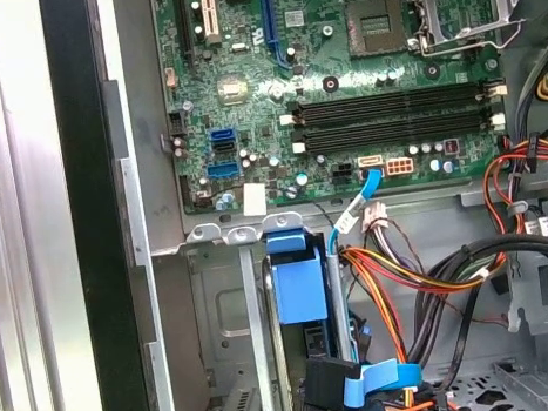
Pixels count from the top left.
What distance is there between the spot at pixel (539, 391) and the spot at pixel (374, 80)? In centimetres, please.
About 25.1 cm
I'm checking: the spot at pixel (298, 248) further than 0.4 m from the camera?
No
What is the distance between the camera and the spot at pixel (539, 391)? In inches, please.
About 11.8 in
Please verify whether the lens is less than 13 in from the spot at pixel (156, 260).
Yes
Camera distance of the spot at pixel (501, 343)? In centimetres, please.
About 34.9 cm
